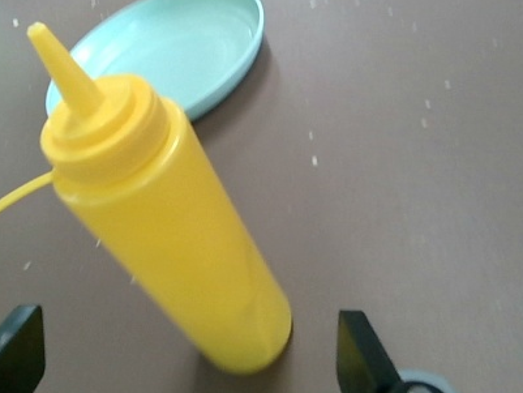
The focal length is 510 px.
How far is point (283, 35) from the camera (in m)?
0.415
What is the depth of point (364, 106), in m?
0.325
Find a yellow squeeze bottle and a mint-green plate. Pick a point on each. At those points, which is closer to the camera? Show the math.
Yellow squeeze bottle: at (134, 174), depth ≈ 14.4 cm
Mint-green plate: at (189, 37), depth ≈ 45.7 cm
Depths: 14.4 < 45.7
Closer: yellow squeeze bottle
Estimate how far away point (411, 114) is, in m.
0.306
